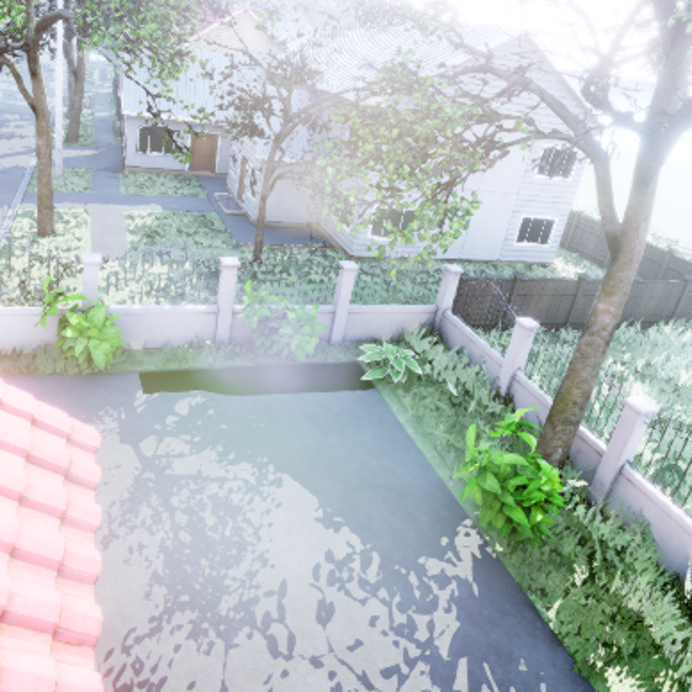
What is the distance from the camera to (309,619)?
919 centimetres

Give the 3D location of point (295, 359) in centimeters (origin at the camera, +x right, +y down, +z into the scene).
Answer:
(-134, 27, 1475)

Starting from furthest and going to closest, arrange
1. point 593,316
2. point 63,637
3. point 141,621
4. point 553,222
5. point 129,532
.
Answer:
point 553,222 > point 593,316 > point 129,532 > point 141,621 > point 63,637

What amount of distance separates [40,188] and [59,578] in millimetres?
17325

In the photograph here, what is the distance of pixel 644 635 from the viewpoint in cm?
1027

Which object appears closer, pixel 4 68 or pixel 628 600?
pixel 628 600

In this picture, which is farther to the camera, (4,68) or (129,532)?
(4,68)

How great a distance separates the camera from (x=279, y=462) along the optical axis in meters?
12.0

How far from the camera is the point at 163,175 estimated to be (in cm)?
2841

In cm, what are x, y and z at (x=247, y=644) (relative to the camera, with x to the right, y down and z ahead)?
(-143, 411, 864)

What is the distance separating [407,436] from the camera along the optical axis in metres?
13.6

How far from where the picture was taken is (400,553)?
10654 millimetres

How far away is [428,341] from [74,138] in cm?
2683

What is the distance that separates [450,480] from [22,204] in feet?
65.2

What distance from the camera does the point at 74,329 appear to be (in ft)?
38.2

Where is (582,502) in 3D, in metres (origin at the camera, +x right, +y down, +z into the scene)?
(4.76, 3.06, 12.74)

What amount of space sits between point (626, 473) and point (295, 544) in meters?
6.61

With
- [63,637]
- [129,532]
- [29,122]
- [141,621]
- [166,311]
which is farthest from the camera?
[29,122]

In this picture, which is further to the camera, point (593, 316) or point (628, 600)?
point (593, 316)

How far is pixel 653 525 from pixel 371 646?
19.7 ft

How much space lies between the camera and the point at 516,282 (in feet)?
59.1

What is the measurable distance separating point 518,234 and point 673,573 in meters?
16.1

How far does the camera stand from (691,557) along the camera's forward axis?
11.1 meters
